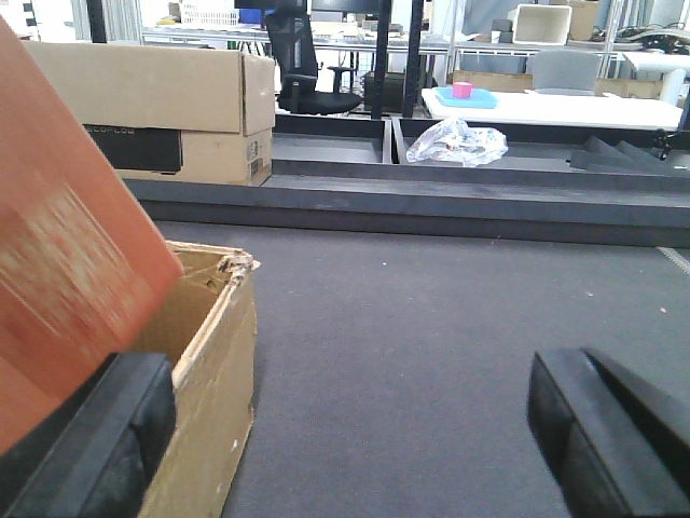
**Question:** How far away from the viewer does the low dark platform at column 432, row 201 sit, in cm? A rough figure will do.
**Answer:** 91 centimeters.

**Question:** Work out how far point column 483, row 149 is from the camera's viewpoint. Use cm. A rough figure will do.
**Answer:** 160 centimeters.

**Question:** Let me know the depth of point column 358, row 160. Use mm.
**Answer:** 1573 millimeters.

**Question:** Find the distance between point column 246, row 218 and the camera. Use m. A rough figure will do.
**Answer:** 0.95 meters.

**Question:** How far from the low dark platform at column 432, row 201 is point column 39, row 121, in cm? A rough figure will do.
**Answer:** 71 centimeters.

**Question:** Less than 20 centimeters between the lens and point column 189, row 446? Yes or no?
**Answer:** No.

